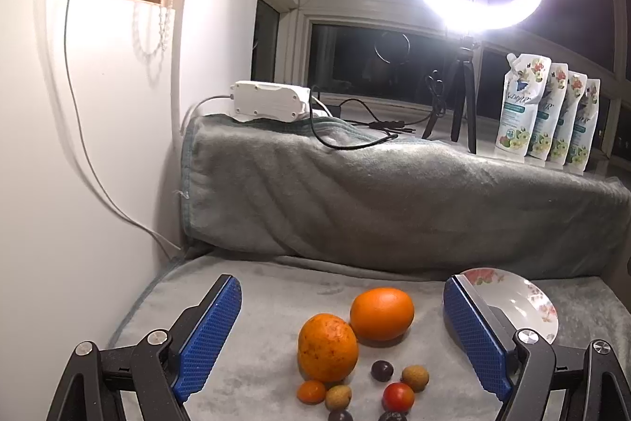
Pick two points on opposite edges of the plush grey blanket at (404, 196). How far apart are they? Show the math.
Physical span: about 20.2 cm
Edge pixels: (394, 272), (413, 137)
Span in pixels = sqrt((413 - 394)^2 + (272 - 137)^2) = 136 px
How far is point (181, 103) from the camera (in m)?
0.373
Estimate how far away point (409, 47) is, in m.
1.015
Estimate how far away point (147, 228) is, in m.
0.339
